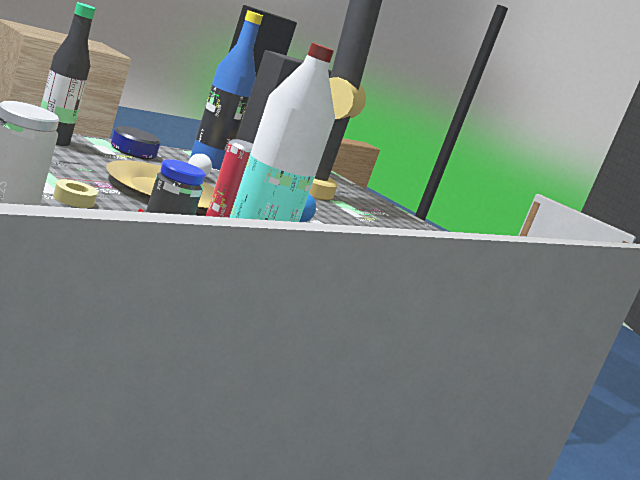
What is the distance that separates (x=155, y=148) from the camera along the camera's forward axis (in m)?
1.482

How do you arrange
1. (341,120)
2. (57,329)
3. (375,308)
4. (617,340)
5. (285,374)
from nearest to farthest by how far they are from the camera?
(57,329) < (285,374) < (375,308) < (341,120) < (617,340)

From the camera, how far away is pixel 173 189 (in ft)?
3.410

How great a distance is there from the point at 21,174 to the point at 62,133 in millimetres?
419

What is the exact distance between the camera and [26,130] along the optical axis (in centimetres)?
95.2

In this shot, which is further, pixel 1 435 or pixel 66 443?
pixel 66 443

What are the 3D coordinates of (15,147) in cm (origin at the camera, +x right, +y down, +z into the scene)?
(-35.4, -10.7, 95.3)

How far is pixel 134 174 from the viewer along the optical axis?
4.384 ft

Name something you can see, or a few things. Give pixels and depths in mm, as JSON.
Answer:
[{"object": "can", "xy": [135, 142], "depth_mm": 1454}]

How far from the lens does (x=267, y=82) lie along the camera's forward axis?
296.8cm

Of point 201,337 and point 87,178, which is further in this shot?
point 87,178

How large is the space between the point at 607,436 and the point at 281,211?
112.58 inches

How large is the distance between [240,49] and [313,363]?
82.6 cm

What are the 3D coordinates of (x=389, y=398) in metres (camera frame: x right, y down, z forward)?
(0.088, 0.200, 1.035)

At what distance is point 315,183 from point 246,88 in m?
0.229

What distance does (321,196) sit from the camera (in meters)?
1.637

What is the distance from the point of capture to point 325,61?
101.1 centimetres

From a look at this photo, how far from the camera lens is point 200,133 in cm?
157.8
